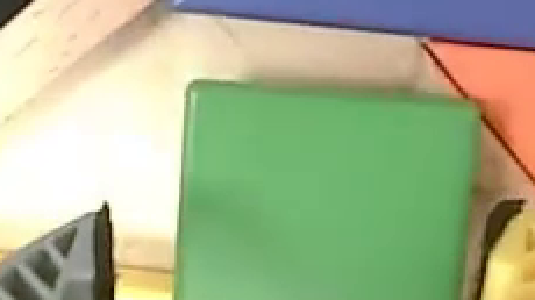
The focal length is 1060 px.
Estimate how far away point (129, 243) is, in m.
0.148
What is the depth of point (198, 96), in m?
0.128
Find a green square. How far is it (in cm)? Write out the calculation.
Location: (331, 229)
Edges: (178, 214), (467, 244)
Size in the image = √((467 − 178)² + (244 − 214)²) = 291 px
Physical size ≈ 3.5 cm
Depth = focal length × physical size / size in the image = 1060 × 3.5 / 291 = 12.7 cm
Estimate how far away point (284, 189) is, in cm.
12.8
